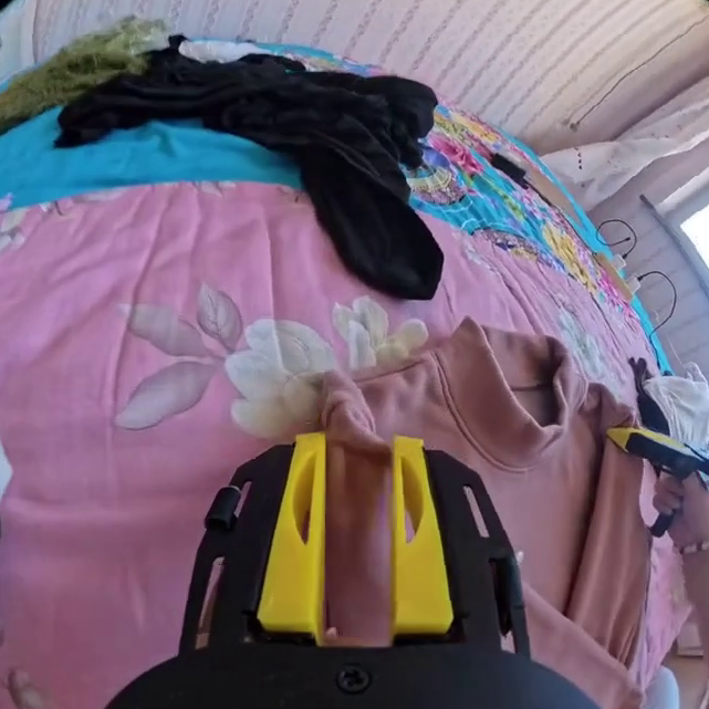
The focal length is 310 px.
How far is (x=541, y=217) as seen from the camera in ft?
2.21

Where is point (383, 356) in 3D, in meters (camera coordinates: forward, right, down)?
(0.236, 0.021, 0.001)

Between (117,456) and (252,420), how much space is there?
7.9 centimetres

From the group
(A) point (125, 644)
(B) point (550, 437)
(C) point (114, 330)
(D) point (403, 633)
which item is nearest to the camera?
(D) point (403, 633)

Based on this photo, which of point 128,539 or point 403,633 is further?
point 128,539

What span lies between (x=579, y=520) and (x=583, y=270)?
0.68 m

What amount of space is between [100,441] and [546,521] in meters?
0.34

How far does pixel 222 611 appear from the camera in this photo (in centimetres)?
4.9

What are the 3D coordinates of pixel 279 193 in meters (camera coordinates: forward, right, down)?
(0.294, -0.074, -0.164)

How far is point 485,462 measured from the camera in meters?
0.21

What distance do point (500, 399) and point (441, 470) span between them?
0.14m

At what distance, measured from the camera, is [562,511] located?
22.9 centimetres

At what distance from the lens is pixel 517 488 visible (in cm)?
21.8

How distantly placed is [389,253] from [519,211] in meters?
0.51

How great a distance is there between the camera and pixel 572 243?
28.05 inches

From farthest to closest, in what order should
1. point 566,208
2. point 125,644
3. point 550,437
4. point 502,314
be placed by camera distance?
point 566,208
point 502,314
point 550,437
point 125,644

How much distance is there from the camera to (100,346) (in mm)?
156

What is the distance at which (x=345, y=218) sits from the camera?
0.29m

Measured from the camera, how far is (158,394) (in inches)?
6.17

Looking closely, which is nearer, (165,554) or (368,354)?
(165,554)

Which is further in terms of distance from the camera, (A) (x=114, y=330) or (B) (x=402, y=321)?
(B) (x=402, y=321)

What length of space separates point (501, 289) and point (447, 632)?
396mm

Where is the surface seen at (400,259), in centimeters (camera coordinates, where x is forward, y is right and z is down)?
(27.6, 4.0, -8.6)
